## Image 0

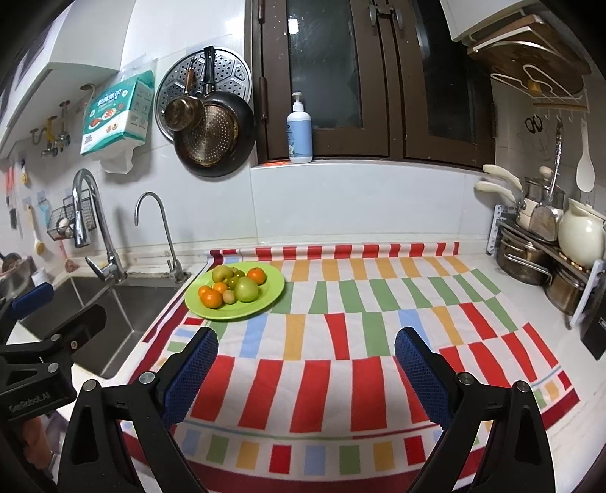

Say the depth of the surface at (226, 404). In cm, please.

25.0 centimetres.

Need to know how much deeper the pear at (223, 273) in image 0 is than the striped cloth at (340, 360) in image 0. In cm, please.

Roughly 17.3 centimetres.

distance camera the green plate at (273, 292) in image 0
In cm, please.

That's 46.2 centimetres.

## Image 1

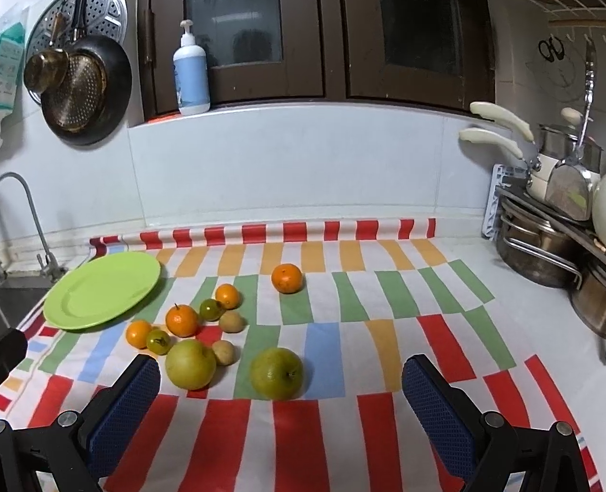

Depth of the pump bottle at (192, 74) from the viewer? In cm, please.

42.6 centimetres or so.

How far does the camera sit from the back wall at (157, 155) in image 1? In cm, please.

Depth: 47.9 centimetres.

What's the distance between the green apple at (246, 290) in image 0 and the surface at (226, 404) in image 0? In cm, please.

Best guess: 22.7 centimetres.

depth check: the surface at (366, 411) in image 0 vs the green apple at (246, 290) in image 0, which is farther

The green apple at (246, 290) in image 0, by depth.

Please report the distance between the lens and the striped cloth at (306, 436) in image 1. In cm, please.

About 21.1 centimetres from the camera.

